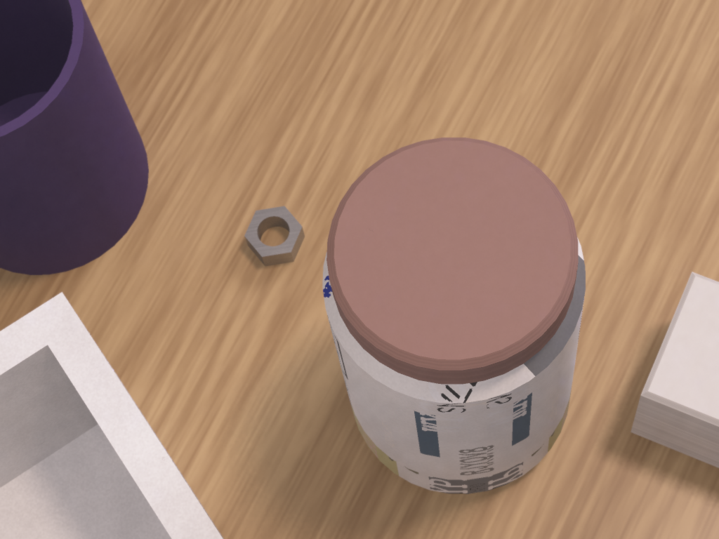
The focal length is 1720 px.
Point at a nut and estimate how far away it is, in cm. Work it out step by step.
Position in the image: (268, 222)
Edge pixels: (246, 240), (303, 231)
Size in the image = sqrt((303 - 246)^2 + (240 - 231)^2) = 58 px
Real size ≈ 1.8 cm
Distance = focal length * real size / size in the image = 1720 * 1.8 / 58 = 53.4 cm
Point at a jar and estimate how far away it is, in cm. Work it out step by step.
Position in the image: (456, 311)
Edge pixels: (324, 296), (578, 332)
Size in the image = sqrt((578 - 324)^2 + (332 - 296)^2) = 257 px
Real size ≈ 6.5 cm
Distance = focal length * real size / size in the image = 1720 * 6.5 / 257 = 43.5 cm
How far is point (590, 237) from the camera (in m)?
0.543
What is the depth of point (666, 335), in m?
0.488
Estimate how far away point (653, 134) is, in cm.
55.4
